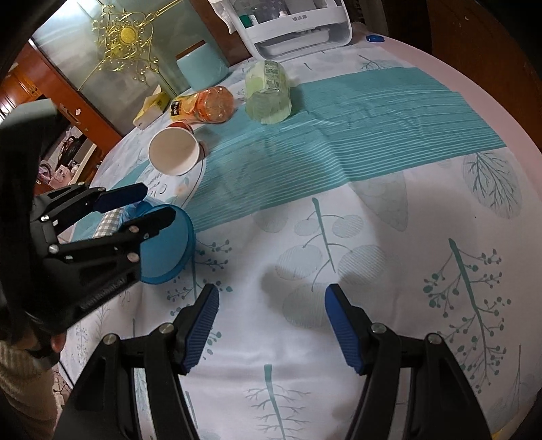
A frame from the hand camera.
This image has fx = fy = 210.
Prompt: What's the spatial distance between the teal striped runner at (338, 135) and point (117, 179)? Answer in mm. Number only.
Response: 503

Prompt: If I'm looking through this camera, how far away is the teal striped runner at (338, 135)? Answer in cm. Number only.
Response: 19.6

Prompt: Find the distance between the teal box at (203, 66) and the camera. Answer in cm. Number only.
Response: 36.9

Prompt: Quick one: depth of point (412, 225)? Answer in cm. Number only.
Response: 13.3

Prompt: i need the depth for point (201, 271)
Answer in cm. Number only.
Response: 18.5

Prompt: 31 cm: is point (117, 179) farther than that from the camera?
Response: Yes.

